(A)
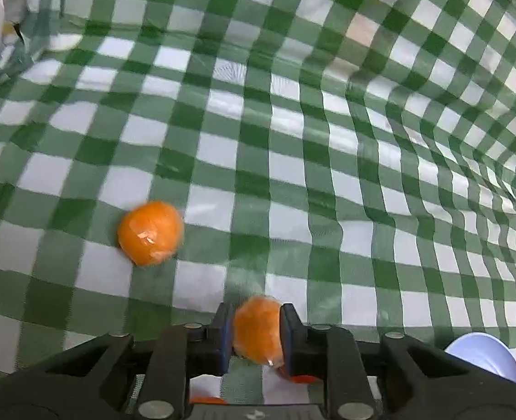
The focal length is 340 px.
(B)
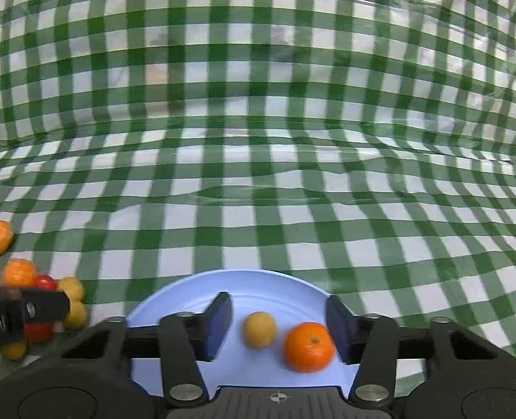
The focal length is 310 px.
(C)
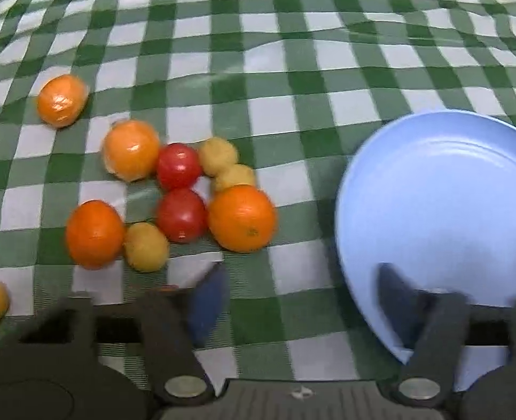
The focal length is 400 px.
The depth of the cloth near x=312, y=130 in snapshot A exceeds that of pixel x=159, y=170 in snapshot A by 8.6cm.
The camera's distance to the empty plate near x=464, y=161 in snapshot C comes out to 25.0cm.
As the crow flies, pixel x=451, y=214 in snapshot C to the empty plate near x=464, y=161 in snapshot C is 4.7cm.
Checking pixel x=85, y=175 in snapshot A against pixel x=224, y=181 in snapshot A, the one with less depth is pixel x=85, y=175 in snapshot A.
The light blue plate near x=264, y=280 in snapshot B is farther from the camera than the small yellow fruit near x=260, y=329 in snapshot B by 3.5cm.
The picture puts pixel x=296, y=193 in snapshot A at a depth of 26.9cm.
